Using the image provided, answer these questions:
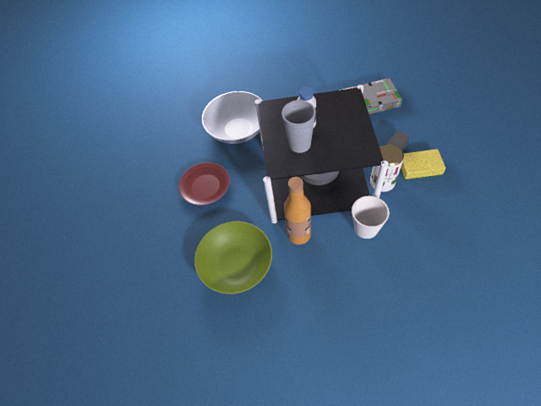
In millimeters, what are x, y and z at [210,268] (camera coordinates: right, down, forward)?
(-147, 159, 943)

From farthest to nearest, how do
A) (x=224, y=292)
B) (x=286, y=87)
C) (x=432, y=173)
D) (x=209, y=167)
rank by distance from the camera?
(x=286, y=87) > (x=209, y=167) > (x=432, y=173) > (x=224, y=292)

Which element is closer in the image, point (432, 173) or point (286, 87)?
point (432, 173)

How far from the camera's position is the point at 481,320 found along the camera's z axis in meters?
0.837

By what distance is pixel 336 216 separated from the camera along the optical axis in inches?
39.44

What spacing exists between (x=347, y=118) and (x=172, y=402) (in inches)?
28.96

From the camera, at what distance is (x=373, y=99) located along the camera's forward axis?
3.798 ft

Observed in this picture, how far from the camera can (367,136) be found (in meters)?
0.885

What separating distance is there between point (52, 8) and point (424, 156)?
1617mm

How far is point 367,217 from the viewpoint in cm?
98.5

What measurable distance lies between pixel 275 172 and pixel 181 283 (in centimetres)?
36.2

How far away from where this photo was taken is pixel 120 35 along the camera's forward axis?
1492 mm

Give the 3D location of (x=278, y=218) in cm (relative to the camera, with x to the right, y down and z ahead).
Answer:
(2.1, 4.1, 100.8)

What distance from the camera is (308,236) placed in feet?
3.129

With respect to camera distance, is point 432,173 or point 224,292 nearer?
point 224,292

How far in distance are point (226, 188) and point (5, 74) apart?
103.3 centimetres

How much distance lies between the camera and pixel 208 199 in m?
1.055
